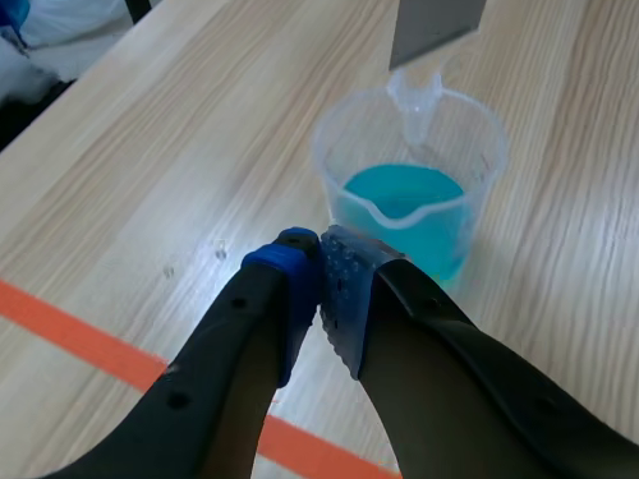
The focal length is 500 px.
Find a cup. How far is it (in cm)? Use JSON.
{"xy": [410, 153], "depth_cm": 30.1}
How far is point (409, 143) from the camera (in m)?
0.30
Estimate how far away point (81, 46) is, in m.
2.00
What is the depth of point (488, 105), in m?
0.38
